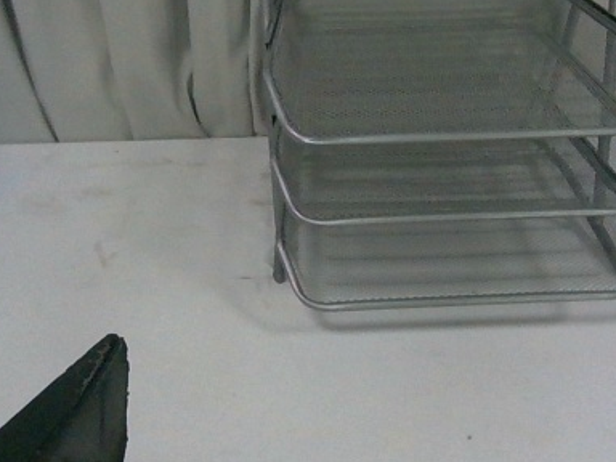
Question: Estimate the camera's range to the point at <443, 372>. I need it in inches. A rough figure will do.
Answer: Close to 18 in.

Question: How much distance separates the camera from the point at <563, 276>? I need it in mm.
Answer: 535 mm, roughly.

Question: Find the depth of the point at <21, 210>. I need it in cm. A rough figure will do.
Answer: The point at <21, 210> sits about 63 cm away.

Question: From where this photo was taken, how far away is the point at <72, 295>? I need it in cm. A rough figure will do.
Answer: About 53 cm from the camera.

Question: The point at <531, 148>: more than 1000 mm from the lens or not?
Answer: no

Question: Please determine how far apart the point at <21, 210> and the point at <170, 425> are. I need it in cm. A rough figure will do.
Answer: Approximately 32 cm.

